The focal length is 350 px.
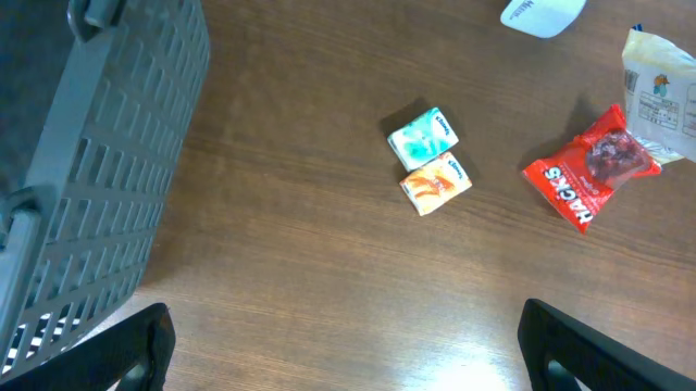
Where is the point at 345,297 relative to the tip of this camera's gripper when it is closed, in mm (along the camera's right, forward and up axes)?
(-4, 354, -95)

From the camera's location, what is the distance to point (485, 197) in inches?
19.06

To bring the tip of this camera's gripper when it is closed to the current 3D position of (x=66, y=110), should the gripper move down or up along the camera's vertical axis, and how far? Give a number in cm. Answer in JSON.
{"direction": "up", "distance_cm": 7.5}

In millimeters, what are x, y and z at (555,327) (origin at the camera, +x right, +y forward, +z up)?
(47, 79, -30)

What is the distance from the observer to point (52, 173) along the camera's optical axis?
0.546ft

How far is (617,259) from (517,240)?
15.9 cm

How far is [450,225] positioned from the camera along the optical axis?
474mm

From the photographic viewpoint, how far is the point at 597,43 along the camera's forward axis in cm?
52.5

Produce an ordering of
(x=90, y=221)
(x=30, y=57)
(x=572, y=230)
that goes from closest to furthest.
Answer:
(x=90, y=221)
(x=30, y=57)
(x=572, y=230)

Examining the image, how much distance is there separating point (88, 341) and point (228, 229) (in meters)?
0.376

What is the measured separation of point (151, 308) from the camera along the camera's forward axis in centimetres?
8.8

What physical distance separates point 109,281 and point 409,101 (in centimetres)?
39.4

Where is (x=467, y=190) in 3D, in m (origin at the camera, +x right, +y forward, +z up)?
(0.160, 0.481, 0.008)

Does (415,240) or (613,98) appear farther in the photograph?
(613,98)

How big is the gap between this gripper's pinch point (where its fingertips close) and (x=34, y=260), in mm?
163

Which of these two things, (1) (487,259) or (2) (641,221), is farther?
(2) (641,221)

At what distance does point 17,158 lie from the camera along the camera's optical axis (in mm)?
379

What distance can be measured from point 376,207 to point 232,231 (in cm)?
18.5

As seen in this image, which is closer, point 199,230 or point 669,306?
point 199,230

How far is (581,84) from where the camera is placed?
1.694 ft

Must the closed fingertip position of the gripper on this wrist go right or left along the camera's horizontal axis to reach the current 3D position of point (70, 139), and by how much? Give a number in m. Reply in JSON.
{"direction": "left", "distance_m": 0.134}

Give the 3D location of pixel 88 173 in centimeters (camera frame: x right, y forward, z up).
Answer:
(-15.7, 21.0, 1.4)

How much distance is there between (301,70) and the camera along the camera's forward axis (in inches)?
18.13

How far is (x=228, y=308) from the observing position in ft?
1.411

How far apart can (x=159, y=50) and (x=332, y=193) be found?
252 mm

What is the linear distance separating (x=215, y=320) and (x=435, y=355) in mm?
283

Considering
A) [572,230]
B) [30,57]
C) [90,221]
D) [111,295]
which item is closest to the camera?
[90,221]
